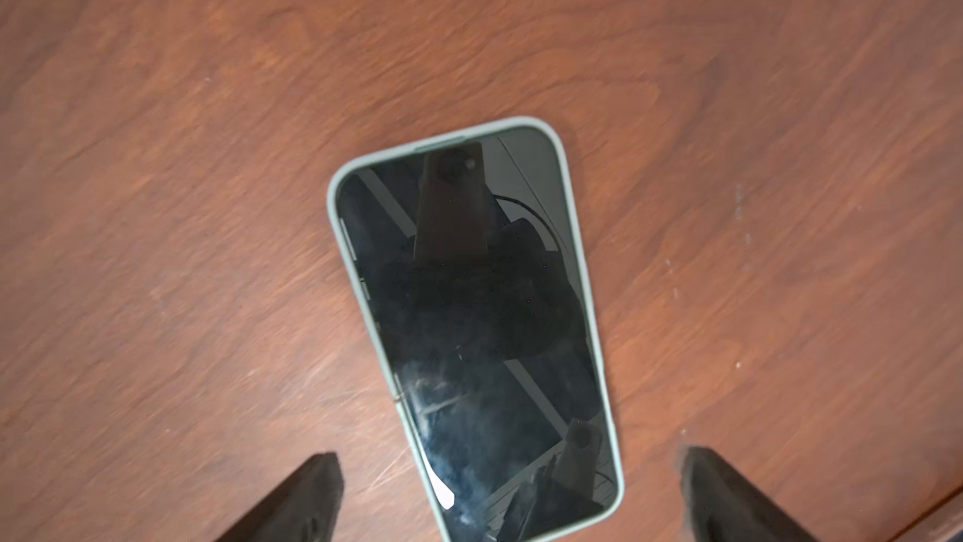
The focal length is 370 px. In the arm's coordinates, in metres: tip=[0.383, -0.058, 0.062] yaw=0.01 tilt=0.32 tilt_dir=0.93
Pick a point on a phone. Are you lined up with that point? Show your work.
Phone: at (476, 337)
Where the gripper would land: (493, 376)
Error right in the picture: about -0.006 m
Error up in the picture: about 0.014 m
Picture right, in the arm's axes = (cos(yaw), sin(yaw)) = (cos(0.01), sin(0.01)) = (1.000, 0.010)
Picture up, in the arm's axes = (-sin(yaw), cos(yaw)) = (-0.010, 1.000)
Move = error right * picture right + error up * picture up = -0.006 * (1.000, 0.010) + 0.014 * (-0.010, 1.000) = (-0.006, 0.014) m
New position = tip + move = (0.383, -0.058) + (-0.006, 0.014) = (0.377, -0.044) m
Distance to move = sqrt((-0.006)^2 + 0.014^2) = 0.015 m
Lined up (within 0.02 m)? 0.015 < 0.02, so yes
